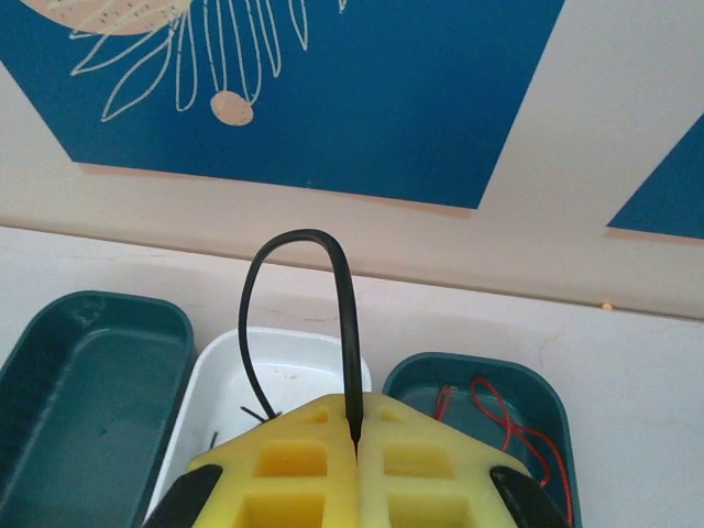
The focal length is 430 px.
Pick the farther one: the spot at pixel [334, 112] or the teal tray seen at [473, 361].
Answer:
teal tray seen at [473, 361]
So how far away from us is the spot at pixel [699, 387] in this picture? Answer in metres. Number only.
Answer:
0.460
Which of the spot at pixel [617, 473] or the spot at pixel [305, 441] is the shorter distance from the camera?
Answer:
spot at pixel [305, 441]
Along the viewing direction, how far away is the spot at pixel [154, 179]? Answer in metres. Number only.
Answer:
0.449
